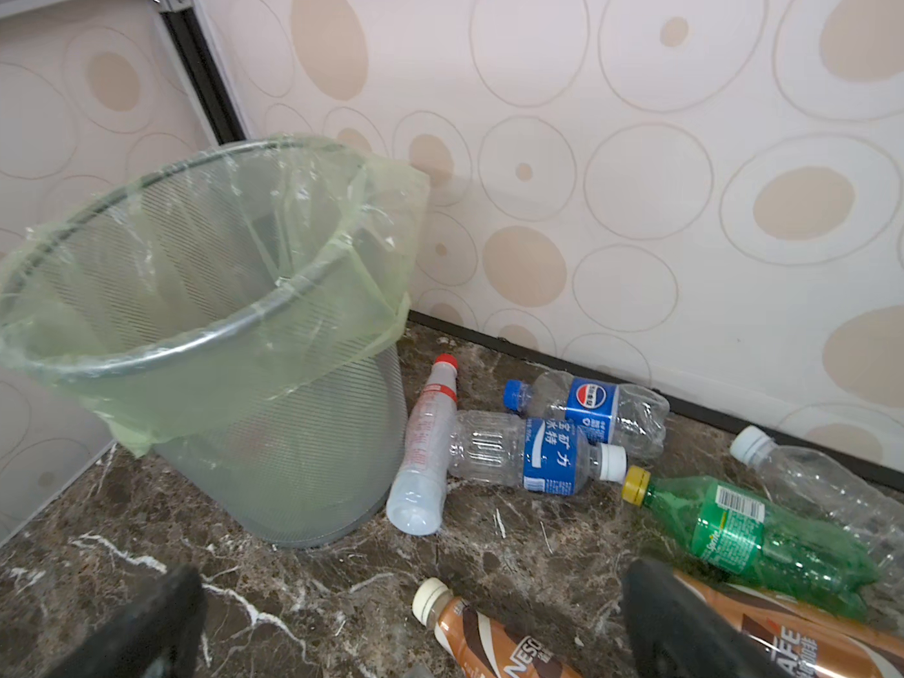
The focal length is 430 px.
Scanning the image like a line of English text, which would you come to first, the red-capped white bottle located at (x=422, y=449) or the green bottle located at (x=734, y=533)?
the red-capped white bottle
Is the blue-and-white bottle located at (x=553, y=459)'s pixel column index in the image lower than the green bottle located at (x=734, y=533)'s?
yes
If I'm looking into the lens and want the red-capped white bottle located at (x=422, y=449) moved next to the Pepsi bottle located at (x=593, y=406), do I move it to my left or right?
left
